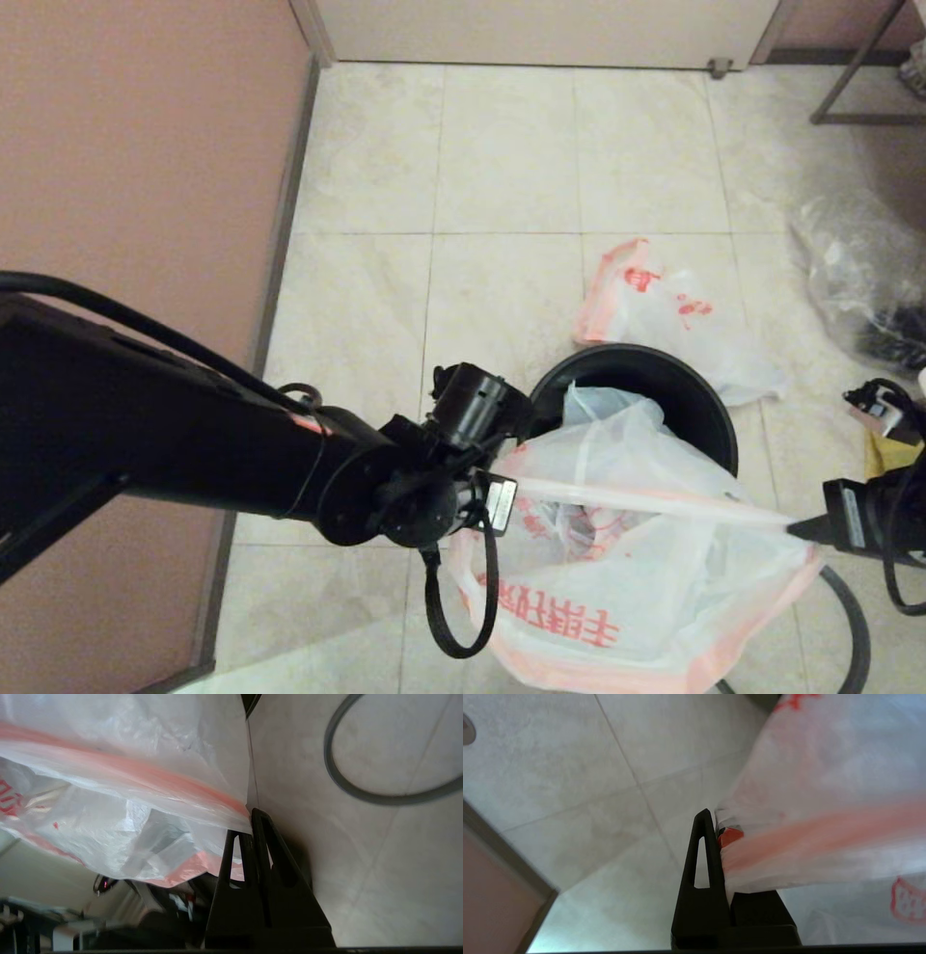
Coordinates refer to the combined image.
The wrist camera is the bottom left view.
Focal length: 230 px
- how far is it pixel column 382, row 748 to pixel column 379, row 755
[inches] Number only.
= 0.6
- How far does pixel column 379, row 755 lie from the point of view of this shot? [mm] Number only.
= 403
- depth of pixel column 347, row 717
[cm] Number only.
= 37.1
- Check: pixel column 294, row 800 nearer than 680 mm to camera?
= yes
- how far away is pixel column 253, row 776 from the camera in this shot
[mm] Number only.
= 505
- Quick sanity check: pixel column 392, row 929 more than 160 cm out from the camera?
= no
